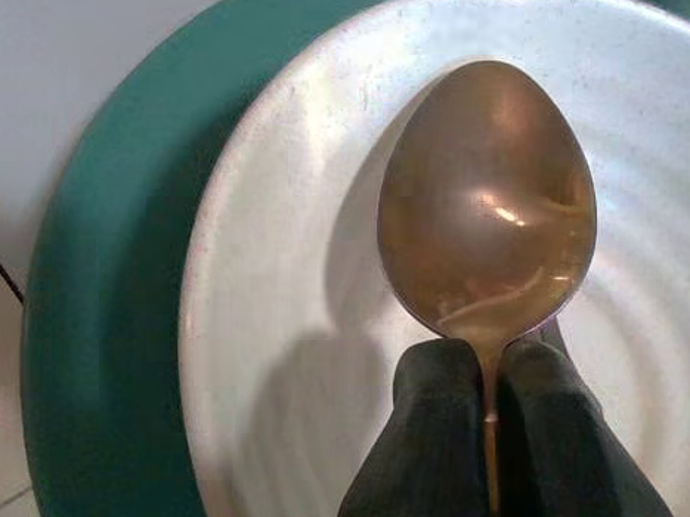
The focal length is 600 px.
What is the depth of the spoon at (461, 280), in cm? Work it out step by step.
Real span ≈ 3.5 cm
Edge pixels: (380, 252), (555, 313)
Span in pixels = √((555 - 380)² + (313 - 252)²) = 185 px
Depth = focal length × real span / span in pixels = 600 × 3.5 / 185 = 11.4 cm
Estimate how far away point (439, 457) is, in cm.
6.7
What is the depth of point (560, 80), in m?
0.14
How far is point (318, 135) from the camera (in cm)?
12.2
